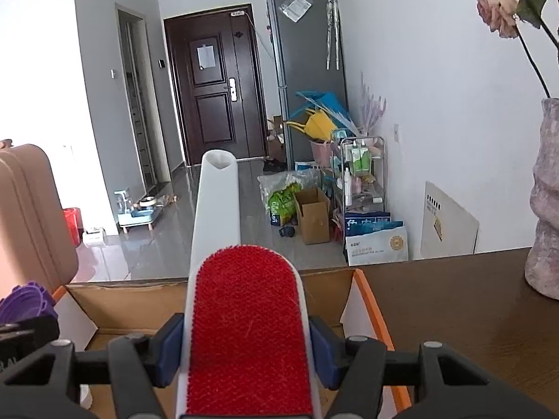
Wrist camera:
I'm curious how wide the cardboard box at 314,214 is. (Unit: m) Format: JSON
Answer:
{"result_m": 0.20}
Find the depth of the cardboard box at 314,214. (Unit: m) Format: JSON
Answer:
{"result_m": 2.10}
